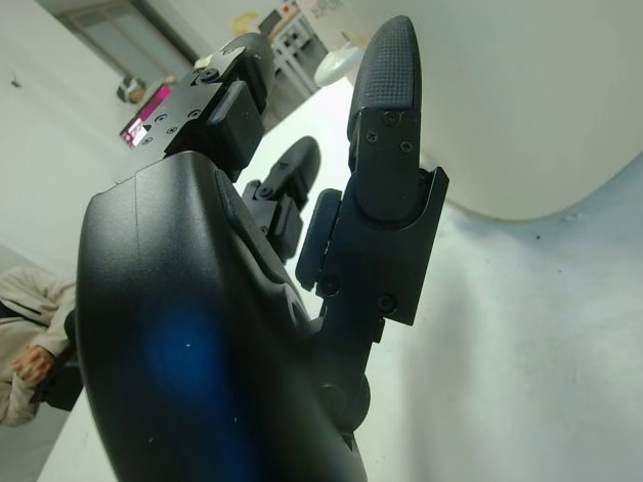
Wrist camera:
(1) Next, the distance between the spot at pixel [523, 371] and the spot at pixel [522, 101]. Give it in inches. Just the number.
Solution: 4.0
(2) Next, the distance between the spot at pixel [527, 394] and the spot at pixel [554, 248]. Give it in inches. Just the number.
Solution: 2.5
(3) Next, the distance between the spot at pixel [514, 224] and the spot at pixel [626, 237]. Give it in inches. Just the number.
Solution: 1.6
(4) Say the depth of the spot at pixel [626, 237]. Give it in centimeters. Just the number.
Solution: 11.8
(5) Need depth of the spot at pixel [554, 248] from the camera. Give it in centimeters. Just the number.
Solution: 13.4
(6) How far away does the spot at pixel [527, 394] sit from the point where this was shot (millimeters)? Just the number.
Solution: 111
